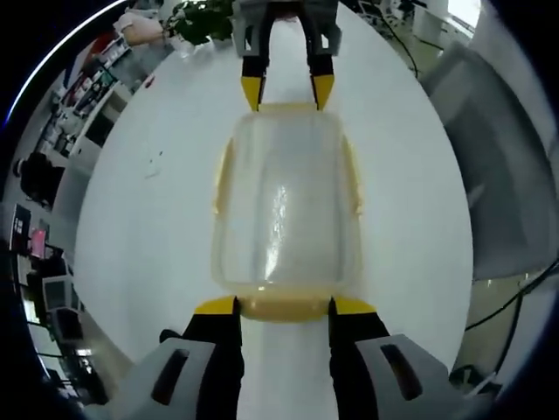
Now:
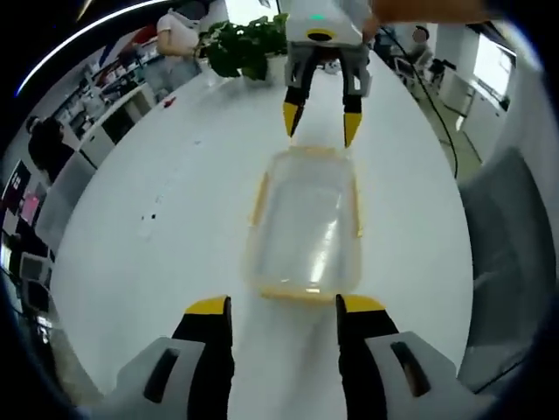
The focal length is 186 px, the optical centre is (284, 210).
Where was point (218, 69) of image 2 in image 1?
[190, 38]
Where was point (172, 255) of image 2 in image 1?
[180, 169]
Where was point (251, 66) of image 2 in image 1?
[217, 30]
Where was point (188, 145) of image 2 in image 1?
[178, 99]
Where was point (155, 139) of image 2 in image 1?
[146, 109]
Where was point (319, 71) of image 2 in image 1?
[280, 21]
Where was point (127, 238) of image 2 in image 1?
[139, 181]
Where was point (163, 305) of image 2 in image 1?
[177, 211]
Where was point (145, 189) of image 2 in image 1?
[148, 142]
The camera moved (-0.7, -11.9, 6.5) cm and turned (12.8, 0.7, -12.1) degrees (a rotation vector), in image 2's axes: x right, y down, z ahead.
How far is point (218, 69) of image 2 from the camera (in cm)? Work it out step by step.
In image 1: (190, 38)
Lens distortion: too large to triangulate
Estimated depth ≈ 44.5 cm
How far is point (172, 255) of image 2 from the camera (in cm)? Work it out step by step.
In image 1: (180, 169)
Lens distortion: too large to triangulate
Estimated depth ≈ 25.0 cm
